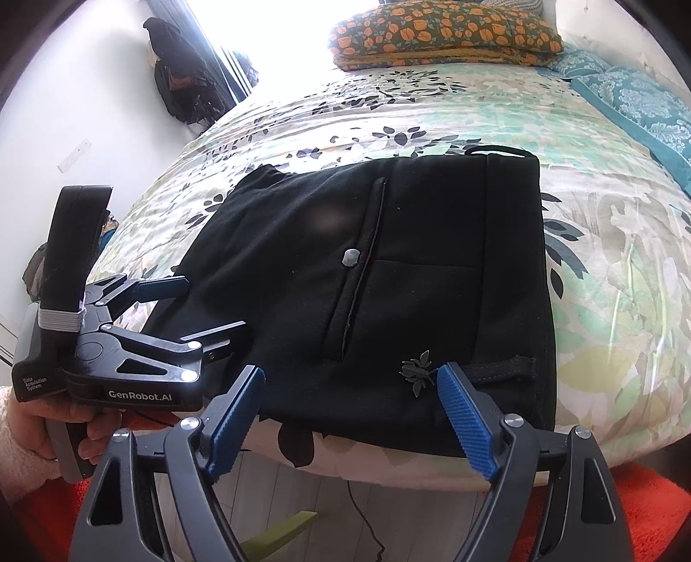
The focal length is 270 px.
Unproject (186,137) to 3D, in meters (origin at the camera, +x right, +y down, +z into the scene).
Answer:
(-1.651, -1.622, 1.951)

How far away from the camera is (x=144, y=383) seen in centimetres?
9.4

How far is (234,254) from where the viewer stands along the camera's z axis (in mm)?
205

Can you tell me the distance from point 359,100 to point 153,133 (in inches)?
90.80

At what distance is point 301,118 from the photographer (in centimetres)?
50.7

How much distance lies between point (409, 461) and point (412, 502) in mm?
459

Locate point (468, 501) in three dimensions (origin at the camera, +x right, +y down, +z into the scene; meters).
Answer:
(0.250, 0.428, 0.393)

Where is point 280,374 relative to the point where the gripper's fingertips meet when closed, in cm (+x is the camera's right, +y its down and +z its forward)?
(-3.9, 0.5, 0.7)

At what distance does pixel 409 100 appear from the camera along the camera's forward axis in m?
0.457

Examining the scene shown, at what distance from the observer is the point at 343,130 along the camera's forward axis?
1.311 feet

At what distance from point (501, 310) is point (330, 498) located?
0.591 m

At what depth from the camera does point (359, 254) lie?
0.490 ft

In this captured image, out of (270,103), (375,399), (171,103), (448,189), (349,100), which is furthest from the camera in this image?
(171,103)

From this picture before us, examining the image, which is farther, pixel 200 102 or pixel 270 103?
pixel 200 102

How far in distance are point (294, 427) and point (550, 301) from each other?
0.641ft

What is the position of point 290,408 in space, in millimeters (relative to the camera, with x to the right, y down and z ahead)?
(-30, 56, 125)

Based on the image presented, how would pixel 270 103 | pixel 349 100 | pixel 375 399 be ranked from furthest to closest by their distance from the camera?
pixel 270 103 > pixel 349 100 > pixel 375 399

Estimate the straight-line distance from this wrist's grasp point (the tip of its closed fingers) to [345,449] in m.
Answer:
0.061

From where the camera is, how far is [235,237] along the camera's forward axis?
21.7 centimetres

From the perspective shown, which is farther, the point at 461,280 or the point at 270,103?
the point at 270,103

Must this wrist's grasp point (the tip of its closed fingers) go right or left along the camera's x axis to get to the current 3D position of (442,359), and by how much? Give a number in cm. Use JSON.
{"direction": "right", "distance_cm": 4.1}

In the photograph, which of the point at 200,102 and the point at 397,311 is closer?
the point at 397,311

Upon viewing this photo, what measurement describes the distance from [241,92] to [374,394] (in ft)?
10.454

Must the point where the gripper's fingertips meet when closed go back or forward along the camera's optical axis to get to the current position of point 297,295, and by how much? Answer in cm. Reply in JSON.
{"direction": "forward", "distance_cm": 2.8}

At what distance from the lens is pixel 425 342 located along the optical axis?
11.9 cm

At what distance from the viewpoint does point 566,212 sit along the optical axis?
17.8 centimetres
